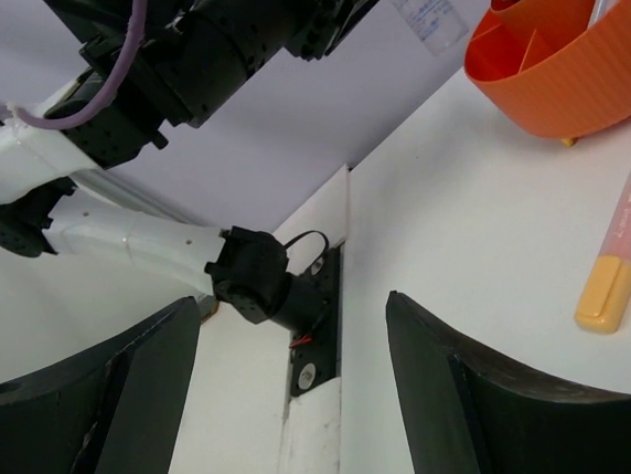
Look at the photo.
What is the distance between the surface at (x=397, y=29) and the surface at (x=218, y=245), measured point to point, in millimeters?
Roughly 366mm

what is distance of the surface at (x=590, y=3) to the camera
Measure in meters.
Roughly 0.296m

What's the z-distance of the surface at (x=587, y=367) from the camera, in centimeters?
Roughly 25.7cm

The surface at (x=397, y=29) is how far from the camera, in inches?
Roughly 22.5in

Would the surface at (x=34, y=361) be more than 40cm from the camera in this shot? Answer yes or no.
Yes

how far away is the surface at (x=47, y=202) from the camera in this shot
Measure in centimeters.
Roughly 46.5cm

